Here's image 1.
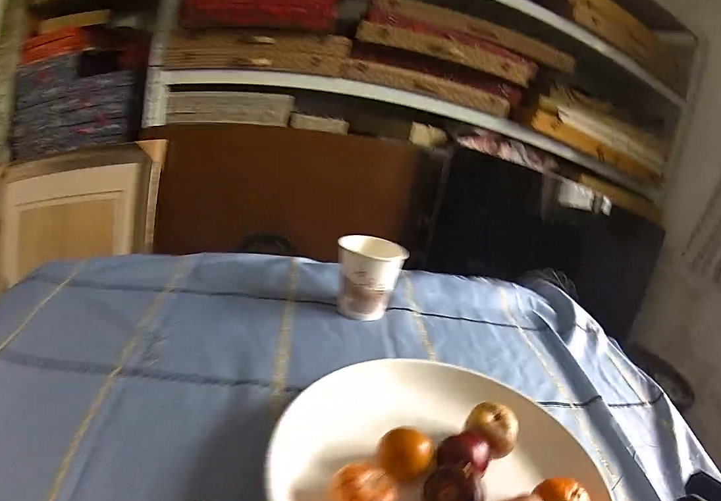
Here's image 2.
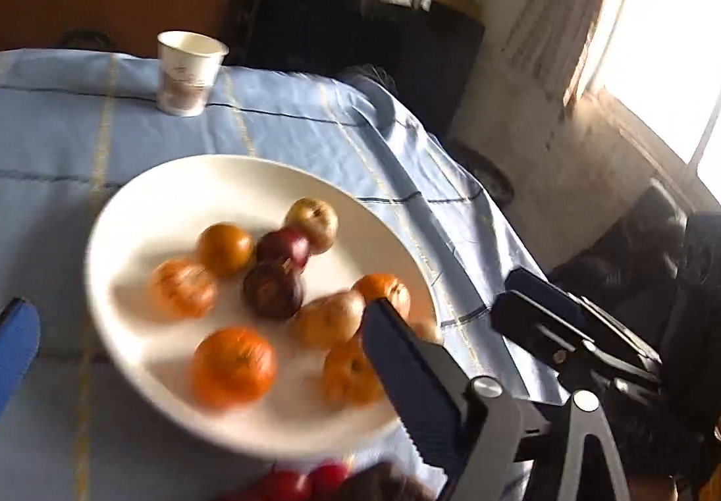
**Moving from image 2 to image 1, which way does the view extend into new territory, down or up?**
Up

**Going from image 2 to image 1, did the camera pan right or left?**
Left

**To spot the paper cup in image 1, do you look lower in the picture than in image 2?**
Yes

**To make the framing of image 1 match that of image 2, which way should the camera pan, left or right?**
Right

